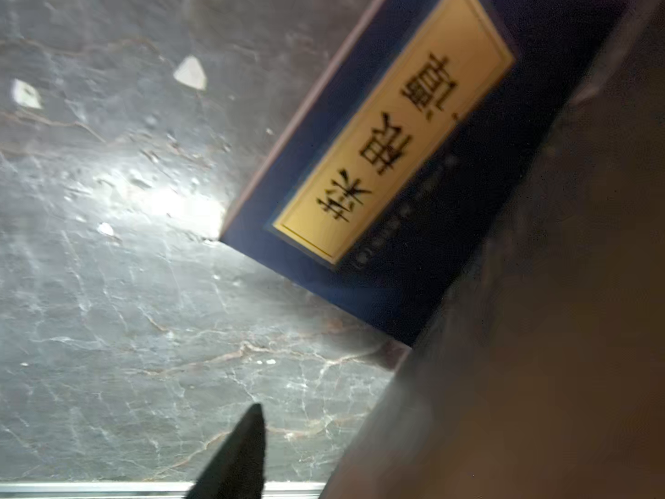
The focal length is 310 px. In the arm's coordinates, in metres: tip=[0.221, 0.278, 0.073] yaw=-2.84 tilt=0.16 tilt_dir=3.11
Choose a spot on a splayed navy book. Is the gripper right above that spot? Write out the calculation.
Splayed navy book: pixel (392, 146)
Where the gripper would land: (320, 298)
Gap right in the picture ~ 0.025 m
Gap up in the picture ~ 0.069 m
Picture right, in the arm's axes = (cos(yaw), sin(yaw)) = (cos(-2.84), sin(-2.84)) = (-0.955, -0.297)
Picture up, in the arm's axes = (-sin(yaw), cos(yaw)) = (0.297, -0.955)
Move = gap right * picture right + gap up * picture up = 0.025 * (-0.955, -0.297) + 0.069 * (0.297, -0.955) = (-0.003, -0.073) m
New position = tip + move = (0.221, 0.278) + (-0.003, -0.073) = (0.218, 0.205) m
Length of the move = sqrt((-0.003)**2 + (-0.073)**2) = 0.073 m
Lined up (within 0.02 m)? 0.073 >= 0.02, so no
